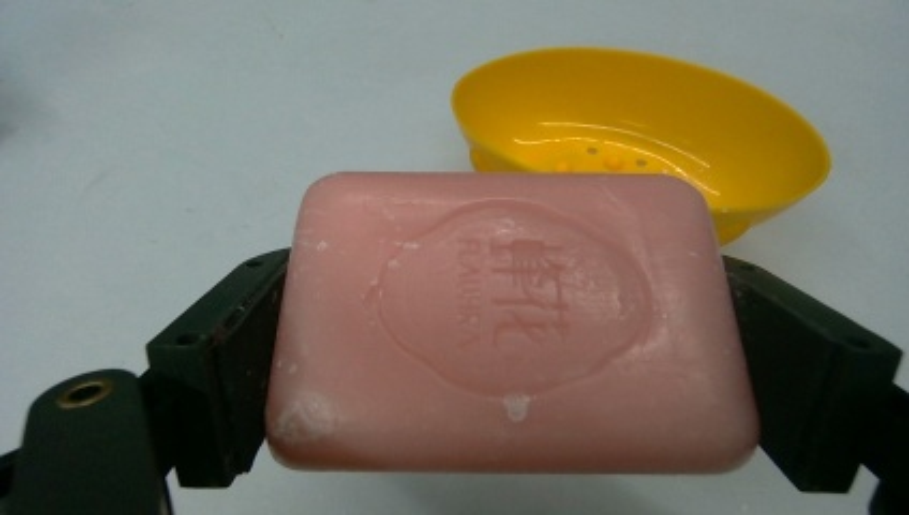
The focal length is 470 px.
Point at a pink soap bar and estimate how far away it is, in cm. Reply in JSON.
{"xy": [509, 333], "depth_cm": 7.1}
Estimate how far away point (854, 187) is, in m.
0.205
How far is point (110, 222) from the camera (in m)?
0.243
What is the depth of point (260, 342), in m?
0.076
